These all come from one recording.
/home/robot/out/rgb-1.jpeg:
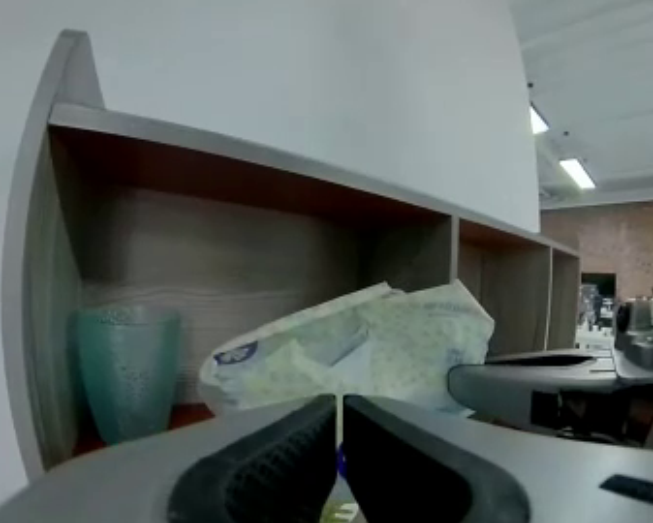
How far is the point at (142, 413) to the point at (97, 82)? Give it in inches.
9.2 inches.
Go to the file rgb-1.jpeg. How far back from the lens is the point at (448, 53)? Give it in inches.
18.2 inches.
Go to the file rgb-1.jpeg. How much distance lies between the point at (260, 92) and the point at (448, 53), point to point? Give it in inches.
16.5 inches.
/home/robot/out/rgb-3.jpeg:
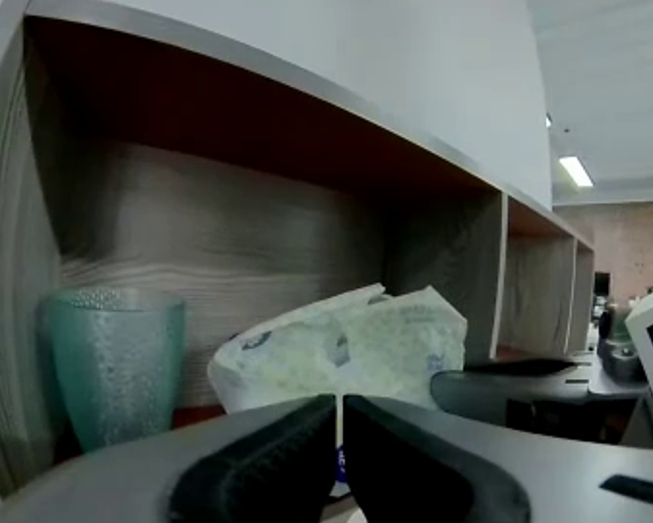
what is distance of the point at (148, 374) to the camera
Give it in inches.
5.2 inches.
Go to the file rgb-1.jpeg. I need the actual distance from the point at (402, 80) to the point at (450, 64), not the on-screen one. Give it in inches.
6.8 inches.
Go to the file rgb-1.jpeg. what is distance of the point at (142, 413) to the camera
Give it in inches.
6.8 inches.
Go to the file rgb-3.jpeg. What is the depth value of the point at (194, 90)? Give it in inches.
4.4 inches.
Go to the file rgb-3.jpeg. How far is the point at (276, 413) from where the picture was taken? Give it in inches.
3.7 inches.
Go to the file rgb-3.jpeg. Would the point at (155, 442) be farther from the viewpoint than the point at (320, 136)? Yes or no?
No.
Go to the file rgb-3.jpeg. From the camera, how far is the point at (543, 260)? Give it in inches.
16.2 inches.
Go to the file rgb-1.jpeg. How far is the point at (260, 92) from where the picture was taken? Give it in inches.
11.0 inches.
